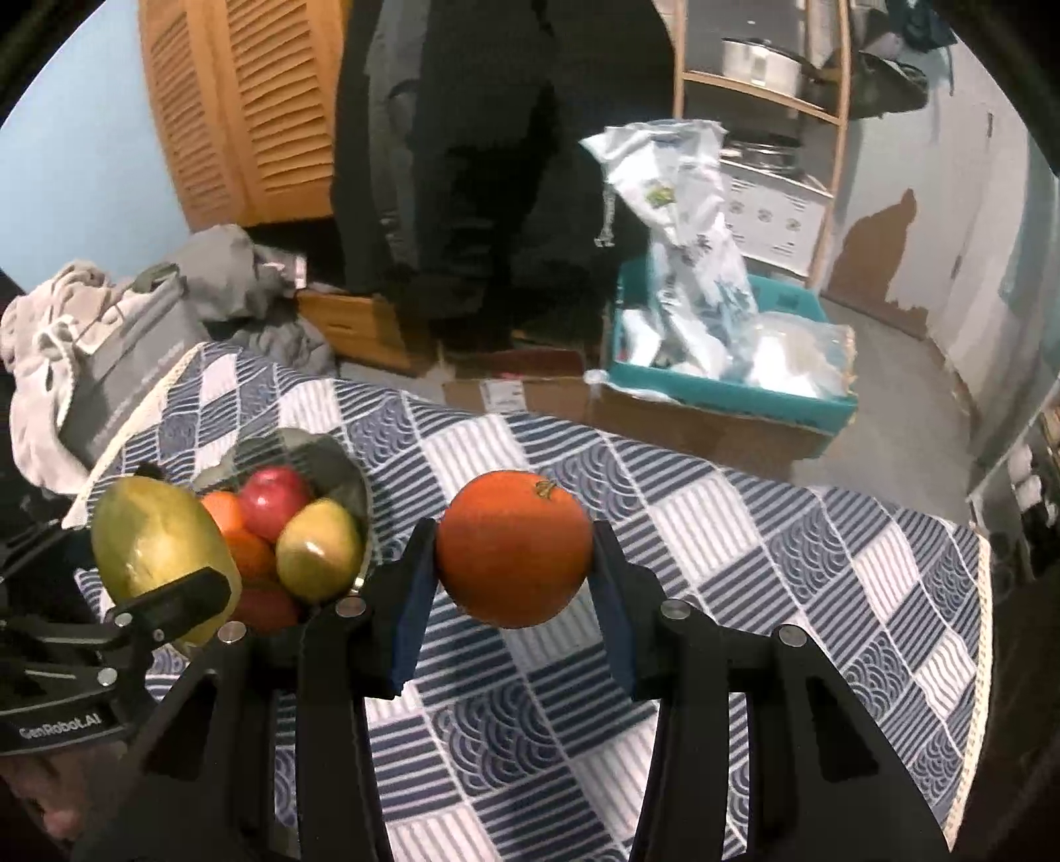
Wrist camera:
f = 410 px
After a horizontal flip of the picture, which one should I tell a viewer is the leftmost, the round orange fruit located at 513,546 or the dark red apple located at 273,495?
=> the round orange fruit
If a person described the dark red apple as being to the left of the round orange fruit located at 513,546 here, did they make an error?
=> no
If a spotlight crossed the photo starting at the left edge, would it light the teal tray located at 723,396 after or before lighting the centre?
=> after
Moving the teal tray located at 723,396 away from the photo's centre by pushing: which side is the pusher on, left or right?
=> left
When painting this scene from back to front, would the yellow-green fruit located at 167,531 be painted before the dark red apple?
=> no
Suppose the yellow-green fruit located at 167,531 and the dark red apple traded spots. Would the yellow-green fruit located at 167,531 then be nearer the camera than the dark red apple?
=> no
